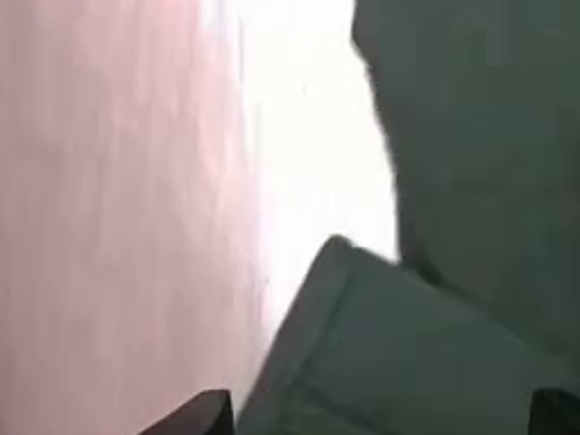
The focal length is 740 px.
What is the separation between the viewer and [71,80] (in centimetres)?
20.3

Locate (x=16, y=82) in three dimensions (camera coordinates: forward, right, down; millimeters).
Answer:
(207, -74, -36)

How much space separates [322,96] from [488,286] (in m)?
0.064

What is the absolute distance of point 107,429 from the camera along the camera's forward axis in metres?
0.184

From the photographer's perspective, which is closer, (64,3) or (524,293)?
(524,293)

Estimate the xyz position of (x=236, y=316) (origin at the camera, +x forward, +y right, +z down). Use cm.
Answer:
(18.0, -1.3, 2.4)

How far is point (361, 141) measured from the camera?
179mm

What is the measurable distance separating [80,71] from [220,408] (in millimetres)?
133

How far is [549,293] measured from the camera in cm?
14.5

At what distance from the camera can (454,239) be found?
0.155m

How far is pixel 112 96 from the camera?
0.199m

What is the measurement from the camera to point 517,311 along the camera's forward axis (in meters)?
0.147

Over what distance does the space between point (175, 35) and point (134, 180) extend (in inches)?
1.53

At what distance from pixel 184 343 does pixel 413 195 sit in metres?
0.068

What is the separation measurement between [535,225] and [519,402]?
3.6cm

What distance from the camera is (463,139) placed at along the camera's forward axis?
157mm

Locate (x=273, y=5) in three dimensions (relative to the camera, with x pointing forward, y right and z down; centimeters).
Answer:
(19.0, -0.4, -5.2)

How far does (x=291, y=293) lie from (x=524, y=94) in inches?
2.73

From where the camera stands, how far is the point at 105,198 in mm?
195
